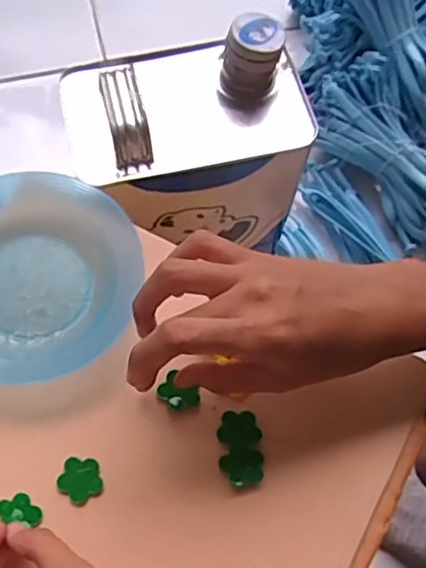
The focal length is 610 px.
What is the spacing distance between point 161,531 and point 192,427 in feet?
0.184

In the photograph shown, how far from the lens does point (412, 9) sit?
68.9 cm

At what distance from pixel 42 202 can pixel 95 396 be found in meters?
0.124

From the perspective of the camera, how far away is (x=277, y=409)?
0.333 metres

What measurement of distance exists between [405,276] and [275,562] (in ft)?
0.514

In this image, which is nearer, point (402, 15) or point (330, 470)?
point (330, 470)

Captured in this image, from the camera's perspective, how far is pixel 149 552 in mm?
301

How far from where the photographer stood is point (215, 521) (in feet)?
1.017

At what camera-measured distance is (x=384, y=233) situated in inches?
25.66

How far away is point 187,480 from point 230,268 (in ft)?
0.375

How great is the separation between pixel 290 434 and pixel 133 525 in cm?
9.6

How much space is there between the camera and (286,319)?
0.916 ft

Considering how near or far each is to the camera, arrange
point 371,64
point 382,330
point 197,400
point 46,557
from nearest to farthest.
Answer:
1. point 46,557
2. point 382,330
3. point 197,400
4. point 371,64

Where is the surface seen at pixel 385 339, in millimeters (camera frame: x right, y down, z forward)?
(82, 27, 302)

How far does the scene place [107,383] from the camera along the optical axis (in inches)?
13.13

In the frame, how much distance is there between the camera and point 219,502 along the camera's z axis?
31.4 cm

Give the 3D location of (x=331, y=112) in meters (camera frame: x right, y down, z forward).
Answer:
(0.120, -0.176, 0.663)

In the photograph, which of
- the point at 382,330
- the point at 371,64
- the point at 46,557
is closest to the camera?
the point at 46,557

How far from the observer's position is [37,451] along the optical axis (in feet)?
1.038

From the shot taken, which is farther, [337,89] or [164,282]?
[337,89]

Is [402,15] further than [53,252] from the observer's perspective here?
Yes

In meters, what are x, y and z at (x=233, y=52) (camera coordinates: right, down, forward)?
(0.012, -0.153, 0.421)

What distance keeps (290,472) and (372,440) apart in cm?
4.7
